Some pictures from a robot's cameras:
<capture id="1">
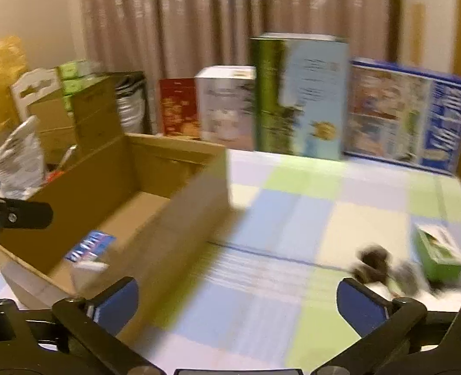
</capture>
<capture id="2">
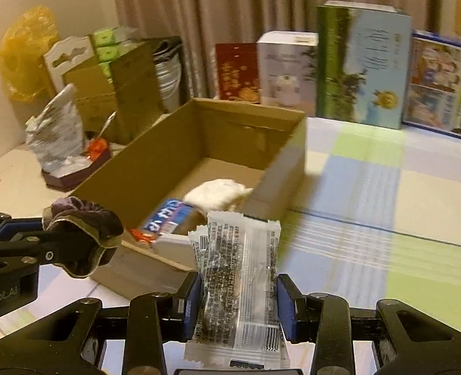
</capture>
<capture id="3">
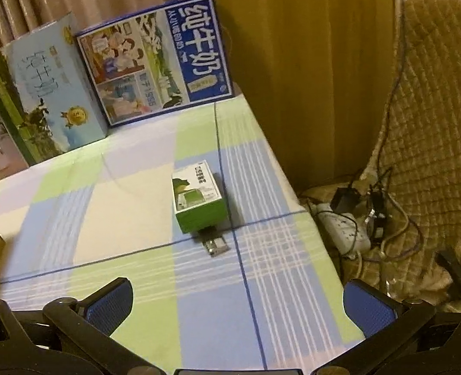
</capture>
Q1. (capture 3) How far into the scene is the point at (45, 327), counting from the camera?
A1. 7.2 cm

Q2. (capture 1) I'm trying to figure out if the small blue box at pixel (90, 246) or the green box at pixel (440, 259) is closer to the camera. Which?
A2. the green box

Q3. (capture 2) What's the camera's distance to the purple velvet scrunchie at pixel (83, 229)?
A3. 17.3 cm

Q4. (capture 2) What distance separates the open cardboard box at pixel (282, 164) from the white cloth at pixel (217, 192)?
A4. 11.0 cm

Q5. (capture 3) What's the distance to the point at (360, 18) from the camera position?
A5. 69.9 cm

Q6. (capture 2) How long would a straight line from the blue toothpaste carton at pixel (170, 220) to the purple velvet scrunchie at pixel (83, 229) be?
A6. 28.9 cm

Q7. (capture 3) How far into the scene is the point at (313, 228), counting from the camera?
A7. 36.7 cm

